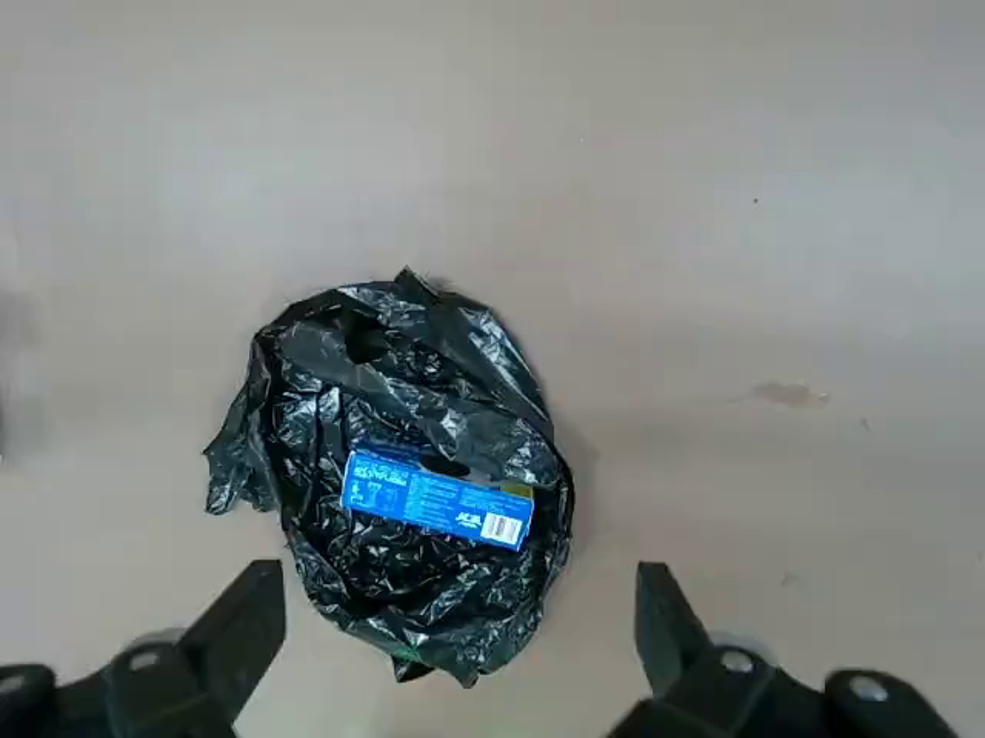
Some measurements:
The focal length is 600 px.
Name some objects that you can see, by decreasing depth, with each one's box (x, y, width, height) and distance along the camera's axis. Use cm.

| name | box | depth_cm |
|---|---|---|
| blue box | [342, 449, 192, 101] | 55.7 |
| black plastic bag | [205, 269, 369, 417] | 50.7 |

